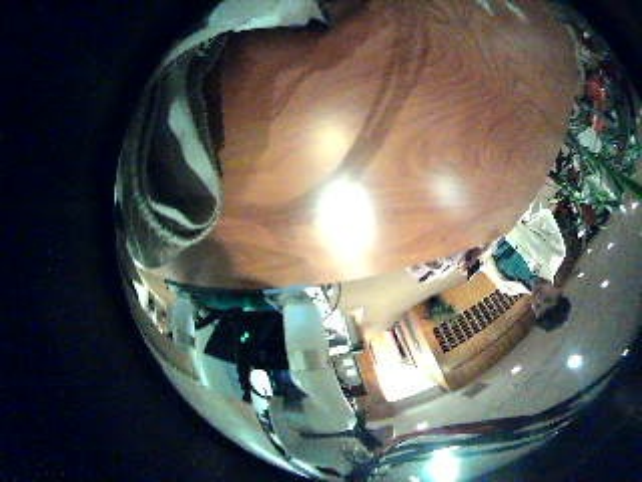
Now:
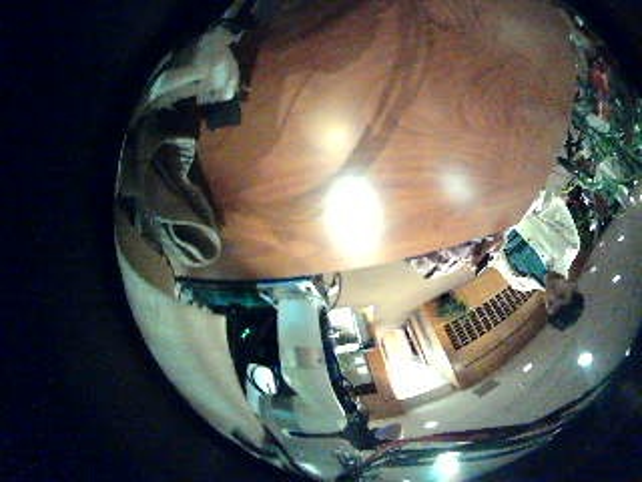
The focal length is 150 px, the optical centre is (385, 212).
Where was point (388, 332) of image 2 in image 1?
[376, 334]
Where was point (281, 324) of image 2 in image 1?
[288, 328]
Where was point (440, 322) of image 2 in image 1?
[428, 324]
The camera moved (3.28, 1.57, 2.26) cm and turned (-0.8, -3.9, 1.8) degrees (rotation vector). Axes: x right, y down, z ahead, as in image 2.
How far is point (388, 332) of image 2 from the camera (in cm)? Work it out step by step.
Match in image 1: (376, 334)
Lens distortion: too large to triangulate
Estimated depth ≈ 456.4 cm
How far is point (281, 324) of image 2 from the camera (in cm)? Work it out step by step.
Match in image 1: (288, 328)
Lens distortion: too large to triangulate
Estimated depth ≈ 22.1 cm
